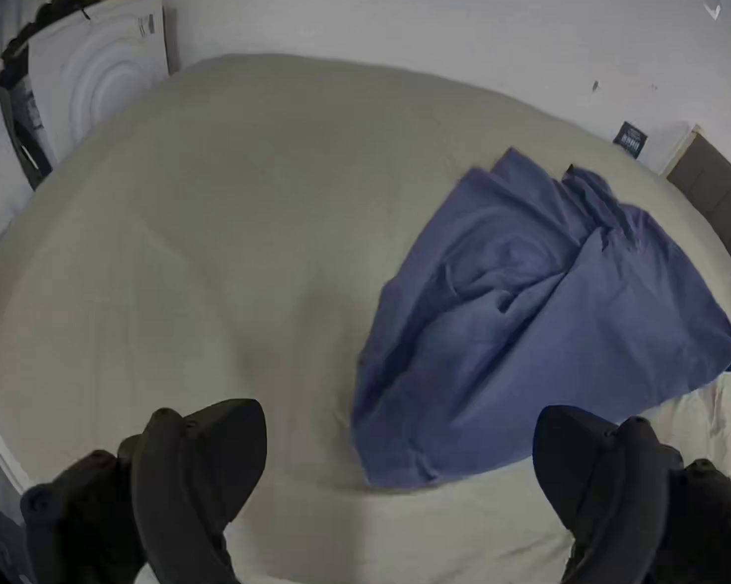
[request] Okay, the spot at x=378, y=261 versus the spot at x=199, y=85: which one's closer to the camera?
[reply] the spot at x=378, y=261
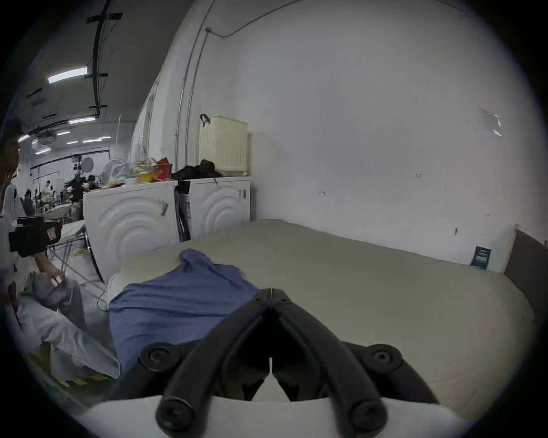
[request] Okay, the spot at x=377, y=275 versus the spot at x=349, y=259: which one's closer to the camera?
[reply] the spot at x=377, y=275
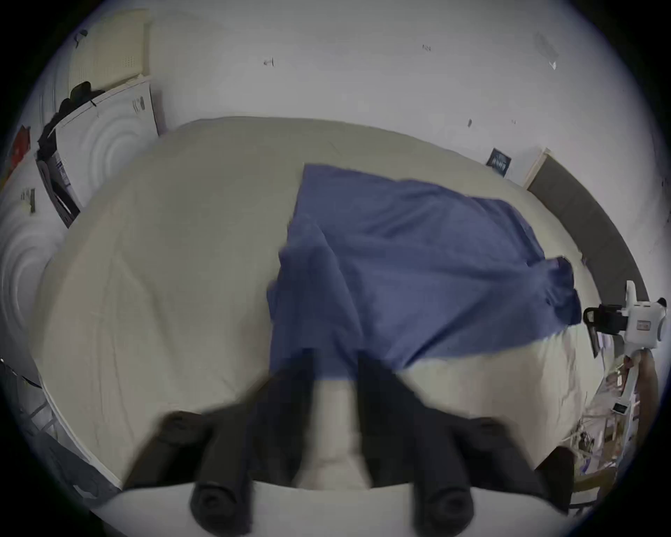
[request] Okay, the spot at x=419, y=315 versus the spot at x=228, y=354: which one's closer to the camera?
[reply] the spot at x=228, y=354
